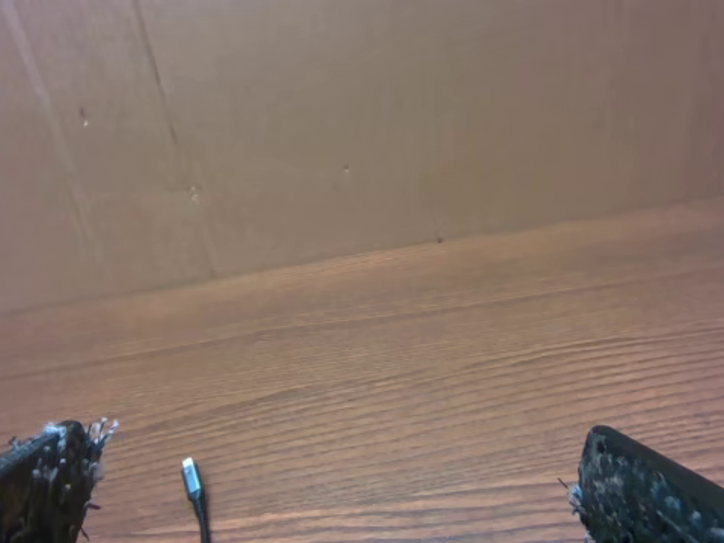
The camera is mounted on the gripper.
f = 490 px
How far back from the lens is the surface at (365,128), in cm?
Around 58.0cm.
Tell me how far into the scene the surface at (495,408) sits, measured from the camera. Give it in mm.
Around 357mm.
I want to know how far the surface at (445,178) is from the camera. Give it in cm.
Around 61.0cm.
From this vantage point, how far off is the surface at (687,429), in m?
Around 0.316m.
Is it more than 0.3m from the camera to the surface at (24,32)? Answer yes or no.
Yes.
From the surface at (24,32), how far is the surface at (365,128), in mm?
Around 390mm.
